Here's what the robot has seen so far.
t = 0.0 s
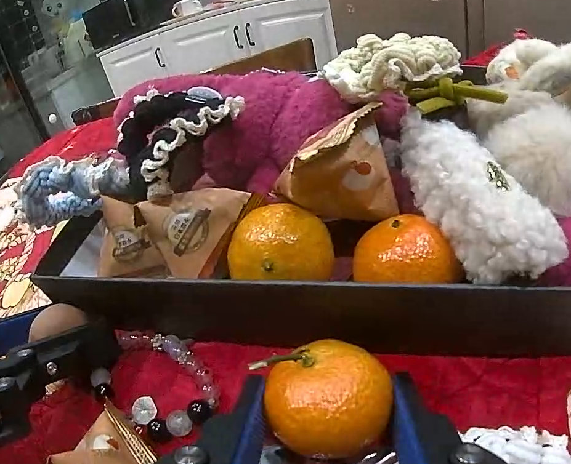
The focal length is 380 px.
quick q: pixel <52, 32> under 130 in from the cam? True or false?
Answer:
true
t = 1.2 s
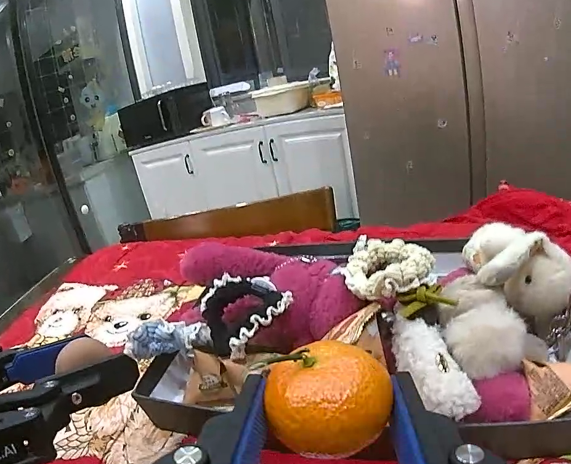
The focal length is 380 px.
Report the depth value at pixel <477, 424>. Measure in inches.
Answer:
6.1 in
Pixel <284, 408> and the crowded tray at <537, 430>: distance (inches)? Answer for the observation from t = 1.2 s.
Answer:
5.9 in
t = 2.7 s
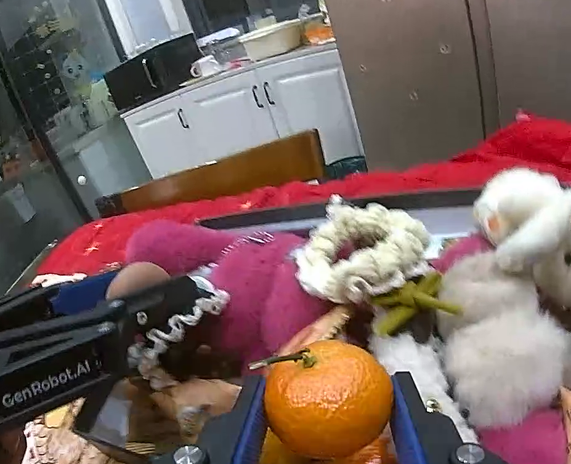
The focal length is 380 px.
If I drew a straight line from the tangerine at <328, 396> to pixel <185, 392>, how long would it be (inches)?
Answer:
4.1 in
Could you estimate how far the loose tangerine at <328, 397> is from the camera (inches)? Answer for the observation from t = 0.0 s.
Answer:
3.7 in
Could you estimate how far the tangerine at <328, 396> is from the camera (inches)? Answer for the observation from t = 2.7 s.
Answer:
3.7 in
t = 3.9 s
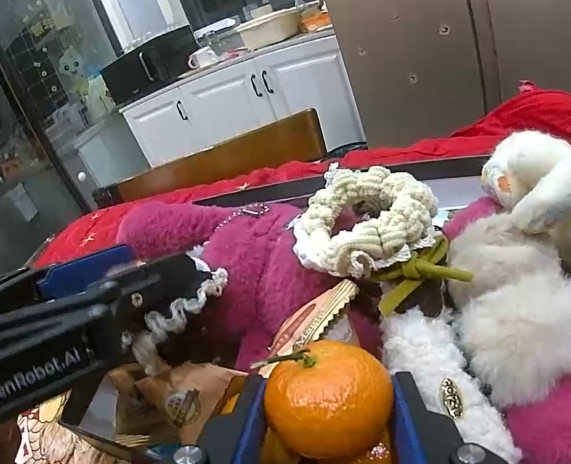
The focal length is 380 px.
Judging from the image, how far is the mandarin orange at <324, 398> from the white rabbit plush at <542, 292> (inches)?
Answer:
3.1 in
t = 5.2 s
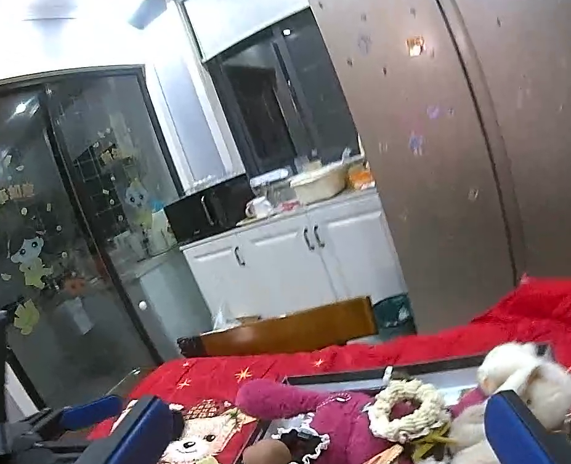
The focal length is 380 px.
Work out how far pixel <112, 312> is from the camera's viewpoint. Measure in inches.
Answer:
74.9 in
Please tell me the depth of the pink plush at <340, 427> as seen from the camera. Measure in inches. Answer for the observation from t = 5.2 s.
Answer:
11.3 in
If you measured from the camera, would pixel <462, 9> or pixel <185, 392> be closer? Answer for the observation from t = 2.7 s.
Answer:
pixel <185, 392>
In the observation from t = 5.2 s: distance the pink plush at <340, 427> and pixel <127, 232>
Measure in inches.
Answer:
81.9 in
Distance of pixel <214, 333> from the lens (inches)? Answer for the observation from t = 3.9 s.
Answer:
7.1 in
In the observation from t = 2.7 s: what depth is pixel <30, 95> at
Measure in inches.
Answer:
59.4 in
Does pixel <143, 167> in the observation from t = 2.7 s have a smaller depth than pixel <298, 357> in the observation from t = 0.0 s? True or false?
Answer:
false
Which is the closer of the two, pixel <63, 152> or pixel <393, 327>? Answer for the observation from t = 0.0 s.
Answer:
pixel <393, 327>
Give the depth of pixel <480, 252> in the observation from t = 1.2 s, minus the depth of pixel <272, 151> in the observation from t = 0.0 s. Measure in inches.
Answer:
3.3 in
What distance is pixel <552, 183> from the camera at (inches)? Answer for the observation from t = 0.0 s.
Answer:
4.2 in
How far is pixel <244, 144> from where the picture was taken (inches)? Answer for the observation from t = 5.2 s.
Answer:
94.8 in
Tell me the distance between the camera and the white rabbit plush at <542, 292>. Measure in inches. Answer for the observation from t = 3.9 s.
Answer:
4.0 in
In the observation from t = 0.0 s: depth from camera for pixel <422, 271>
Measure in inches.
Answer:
4.4 in
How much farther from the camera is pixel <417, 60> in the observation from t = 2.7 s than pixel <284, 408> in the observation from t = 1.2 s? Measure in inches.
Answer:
33.4 in
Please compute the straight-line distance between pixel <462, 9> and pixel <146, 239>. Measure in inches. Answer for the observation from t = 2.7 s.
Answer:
38.5 in
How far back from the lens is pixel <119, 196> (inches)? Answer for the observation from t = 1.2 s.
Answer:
86.1 in
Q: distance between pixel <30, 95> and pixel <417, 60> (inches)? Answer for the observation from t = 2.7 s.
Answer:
69.2 in
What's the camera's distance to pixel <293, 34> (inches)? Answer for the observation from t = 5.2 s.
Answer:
79.5 in
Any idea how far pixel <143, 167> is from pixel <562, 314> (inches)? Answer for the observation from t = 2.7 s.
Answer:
93.5 in
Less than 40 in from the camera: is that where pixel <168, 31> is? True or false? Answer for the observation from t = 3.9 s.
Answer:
false
